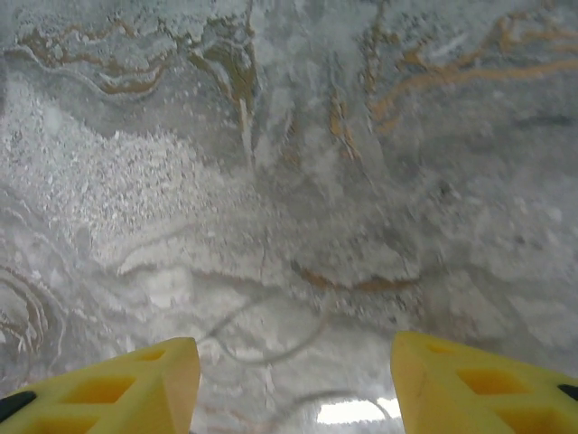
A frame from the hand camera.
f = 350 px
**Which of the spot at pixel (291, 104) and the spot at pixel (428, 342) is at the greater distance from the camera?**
spot at pixel (291, 104)

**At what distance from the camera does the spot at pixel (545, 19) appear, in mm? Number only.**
84

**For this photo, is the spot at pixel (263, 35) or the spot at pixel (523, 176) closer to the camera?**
spot at pixel (523, 176)

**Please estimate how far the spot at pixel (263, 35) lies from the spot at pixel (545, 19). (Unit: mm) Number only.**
76

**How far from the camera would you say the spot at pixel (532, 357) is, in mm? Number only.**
92

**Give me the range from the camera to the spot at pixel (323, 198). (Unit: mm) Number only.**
110

